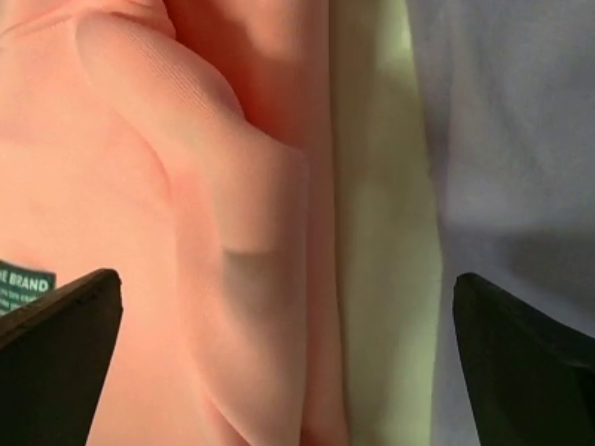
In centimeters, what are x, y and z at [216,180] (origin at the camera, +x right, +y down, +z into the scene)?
(-2.2, -1.1, 15.8)

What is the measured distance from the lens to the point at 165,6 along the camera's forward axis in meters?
0.17

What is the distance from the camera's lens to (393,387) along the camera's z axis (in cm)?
20.6

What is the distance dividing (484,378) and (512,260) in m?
0.04

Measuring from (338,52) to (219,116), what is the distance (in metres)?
0.05

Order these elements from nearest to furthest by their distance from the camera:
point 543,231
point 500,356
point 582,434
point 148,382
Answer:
1. point 582,434
2. point 500,356
3. point 543,231
4. point 148,382

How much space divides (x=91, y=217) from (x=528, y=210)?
0.581 ft

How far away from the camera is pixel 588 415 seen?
0.08m

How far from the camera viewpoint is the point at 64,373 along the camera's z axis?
0.384 feet

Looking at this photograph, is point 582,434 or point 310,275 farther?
point 310,275

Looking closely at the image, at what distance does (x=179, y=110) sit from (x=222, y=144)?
0.02 m

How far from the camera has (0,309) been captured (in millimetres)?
327

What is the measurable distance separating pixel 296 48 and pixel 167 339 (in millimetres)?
124

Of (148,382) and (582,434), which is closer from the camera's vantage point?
(582,434)

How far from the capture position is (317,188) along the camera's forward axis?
180 mm

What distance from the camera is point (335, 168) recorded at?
19.4 centimetres

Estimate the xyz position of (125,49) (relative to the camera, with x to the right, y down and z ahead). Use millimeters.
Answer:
(-48, -48, 162)

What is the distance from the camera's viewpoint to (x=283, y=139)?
16.9 centimetres

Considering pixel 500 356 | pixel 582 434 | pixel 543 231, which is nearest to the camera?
pixel 582 434

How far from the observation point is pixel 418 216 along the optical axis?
0.581 feet

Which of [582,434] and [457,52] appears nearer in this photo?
[582,434]

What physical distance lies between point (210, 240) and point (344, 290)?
0.06m

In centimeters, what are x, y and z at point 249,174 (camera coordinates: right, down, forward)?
(-1.3, -1.3, 15.5)
